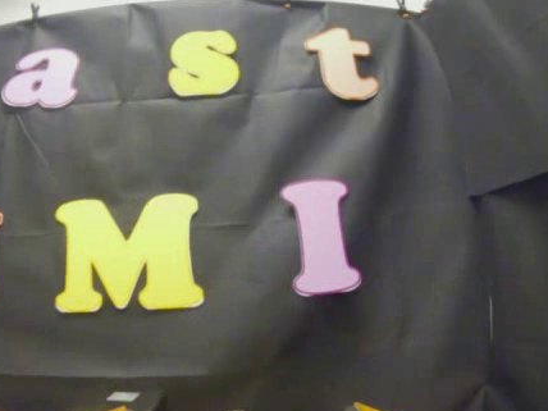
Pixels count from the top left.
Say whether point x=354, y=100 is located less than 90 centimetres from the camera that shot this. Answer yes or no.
No
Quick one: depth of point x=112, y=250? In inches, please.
Roughly 35.6 inches from the viewpoint.
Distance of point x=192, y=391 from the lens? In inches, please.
It's about 32.7 inches away.
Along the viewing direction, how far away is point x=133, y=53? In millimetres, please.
About 1060 millimetres.
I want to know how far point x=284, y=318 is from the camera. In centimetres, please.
Around 90.4 centimetres.
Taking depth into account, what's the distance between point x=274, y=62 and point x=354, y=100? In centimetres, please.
Just about 25.5 centimetres.
